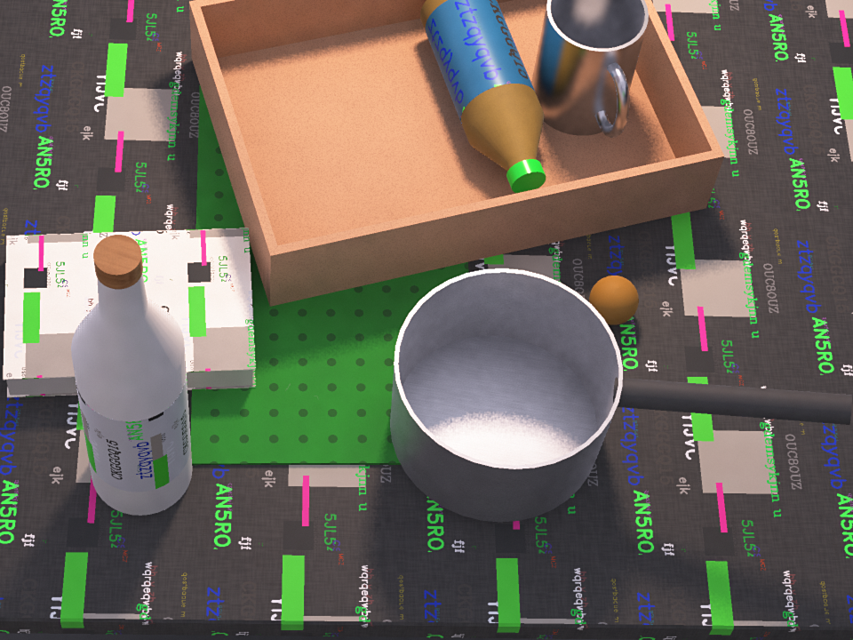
the ball @ 614,299 z-depth:
5.0 feet
the book @ 173,279 depth:
5.0 feet
pixel 485,228 depth:
5.1 feet
the bottle @ 488,85 distance from lens:
5.2 feet
distance camera to pixel 816,108:
5.6 feet
